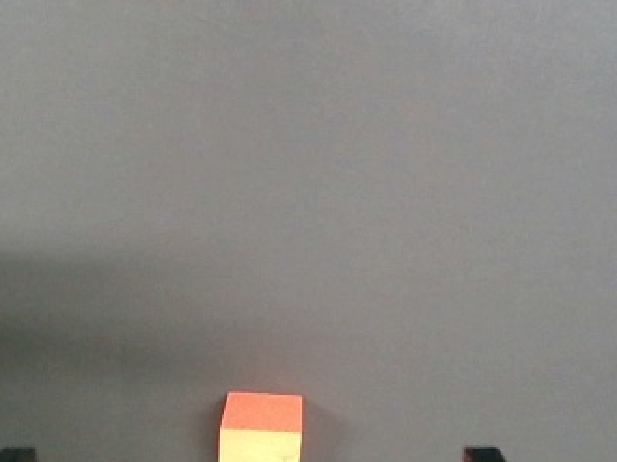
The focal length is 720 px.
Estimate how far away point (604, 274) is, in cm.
55.7
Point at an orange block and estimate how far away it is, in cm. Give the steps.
Position in the image: (261, 421)
Edges: (221, 447), (299, 452)
Apparent span = √((299 - 221)² + (452 - 447)²) = 78 px
Real span ≈ 5.8 cm
Distance from the camera = focal length · real span / apparent span = 720 · 5.8 / 78 = 53.5 cm
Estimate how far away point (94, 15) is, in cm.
52.6
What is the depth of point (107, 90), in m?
0.537
